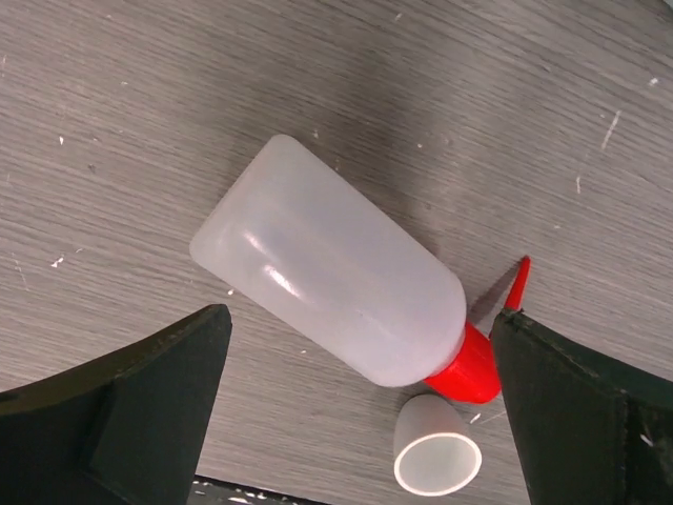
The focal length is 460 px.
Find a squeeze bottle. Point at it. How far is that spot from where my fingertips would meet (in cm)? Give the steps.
Where the fingertips would meet: at (356, 313), depth ≈ 14.9 cm
Squeeze bottle: at (301, 244), depth ≈ 15.2 cm
Forward = object depth - fingertip depth = 15.2 - 14.9 = 0.3 cm
Right of the fingertips ≈ -1.8 cm
Down from the fingertips ≈ -2.3 cm
Total distance = sqrt(forward^2 + right^2 + down^2) = sqrt(0.3^2 + (-1.8)^2 + (-2.3)^2) = 2.9 cm
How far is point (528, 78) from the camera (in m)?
0.188
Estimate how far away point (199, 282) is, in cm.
21.8
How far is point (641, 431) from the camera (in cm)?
6.8
